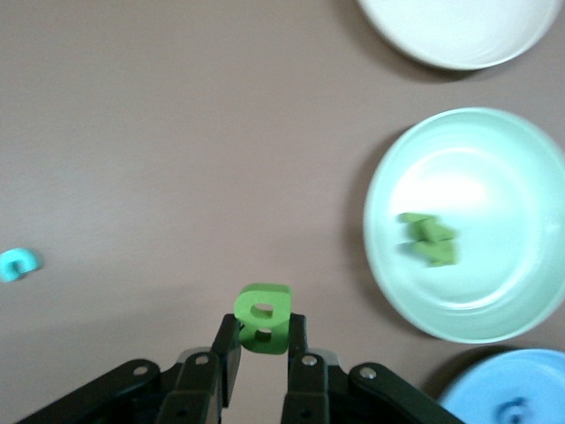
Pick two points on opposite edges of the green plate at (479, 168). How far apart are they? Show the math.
Actual size ≈ 18.9 cm
Edge pixels: (464, 109), (464, 342)
Apparent size = 342 - 109 = 233 px
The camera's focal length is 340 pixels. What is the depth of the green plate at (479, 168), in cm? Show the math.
Distance from the camera = focal length × actual size / apparent size = 340 × 18.9 / 233 = 27.6 cm
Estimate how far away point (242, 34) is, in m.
0.286
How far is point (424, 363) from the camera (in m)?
0.297
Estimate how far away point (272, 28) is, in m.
0.289
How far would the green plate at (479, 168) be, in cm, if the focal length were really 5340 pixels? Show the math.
Distance from the camera = focal length × actual size / apparent size = 5340 × 18.9 / 233 = 433.2 cm
